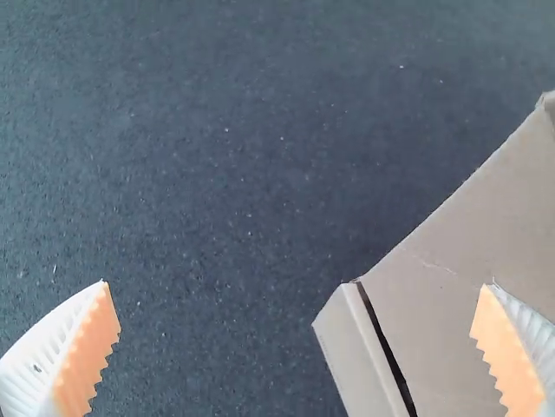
Between point <212, 81> and point <141, 184>, what's the distance (centimeters)?
=> Point <212, 81> and point <141, 184> are 8.2 centimeters apart.
what depth is point <212, 81> at
Report lengths in centimeters.
=> The camera depth at point <212, 81> is 29.6 centimeters.
distance camera point <389, 158>
Report lengths in centimeters.
=> Seen from the camera, point <389, 158> lies at a depth of 30.4 centimeters.
